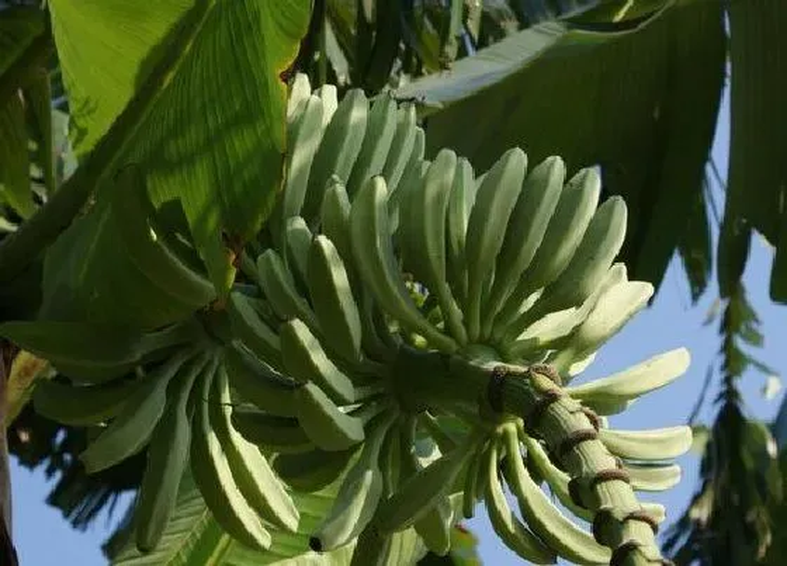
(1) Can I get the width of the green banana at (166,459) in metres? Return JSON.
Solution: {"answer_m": 0.03}
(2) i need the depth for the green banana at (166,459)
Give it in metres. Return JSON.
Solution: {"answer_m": 1.57}
